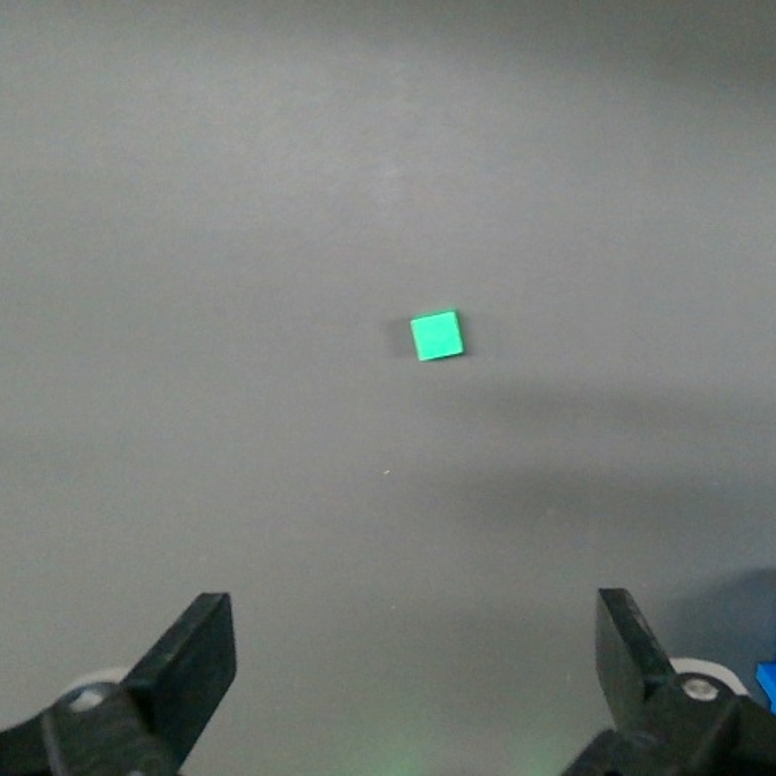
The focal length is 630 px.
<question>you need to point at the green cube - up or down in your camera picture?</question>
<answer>up</answer>
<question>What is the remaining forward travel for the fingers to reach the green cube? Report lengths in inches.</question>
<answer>roughly 15.1 in</answer>
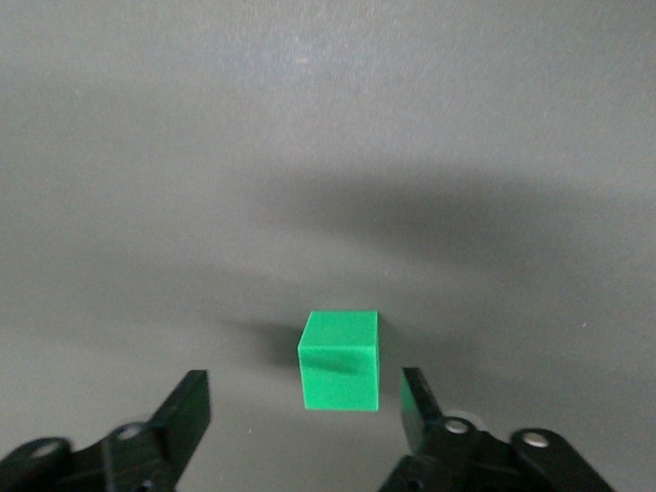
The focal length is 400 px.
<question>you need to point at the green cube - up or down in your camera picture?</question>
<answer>up</answer>
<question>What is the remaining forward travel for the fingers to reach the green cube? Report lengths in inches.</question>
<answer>roughly 0.4 in</answer>
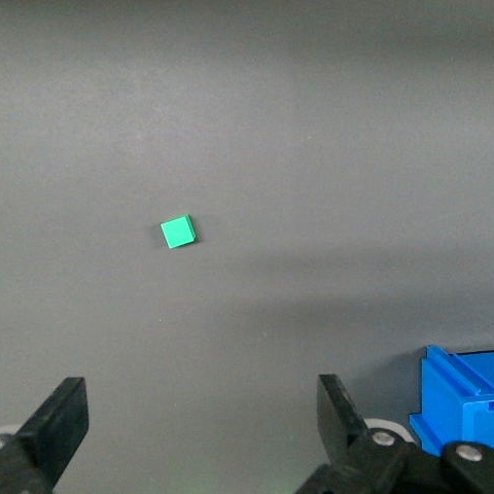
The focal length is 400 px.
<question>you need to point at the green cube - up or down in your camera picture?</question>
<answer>up</answer>
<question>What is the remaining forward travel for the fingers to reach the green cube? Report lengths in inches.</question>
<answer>roughly 15.6 in</answer>
